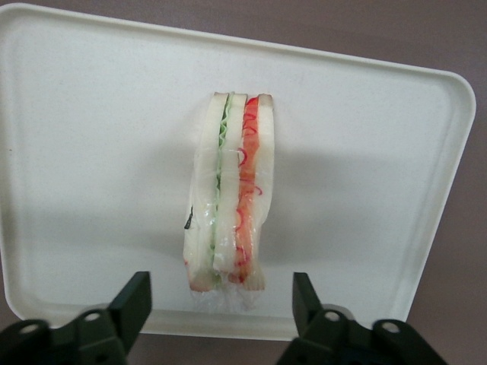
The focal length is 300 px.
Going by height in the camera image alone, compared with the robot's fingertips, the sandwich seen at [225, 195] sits higher.
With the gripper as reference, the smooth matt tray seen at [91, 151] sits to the left.
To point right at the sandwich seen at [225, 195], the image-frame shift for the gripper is up.
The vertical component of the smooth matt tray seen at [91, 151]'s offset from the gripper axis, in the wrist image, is 67 millimeters up.
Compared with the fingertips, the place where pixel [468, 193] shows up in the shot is higher.
